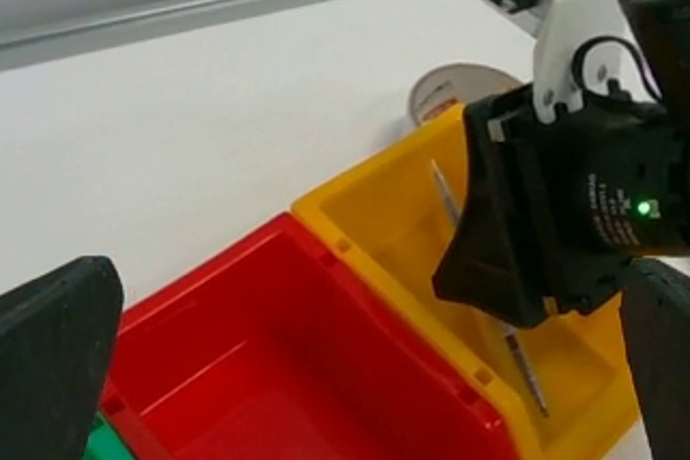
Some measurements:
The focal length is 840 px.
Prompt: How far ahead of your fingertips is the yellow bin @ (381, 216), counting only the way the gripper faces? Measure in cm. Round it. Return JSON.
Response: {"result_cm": 19}

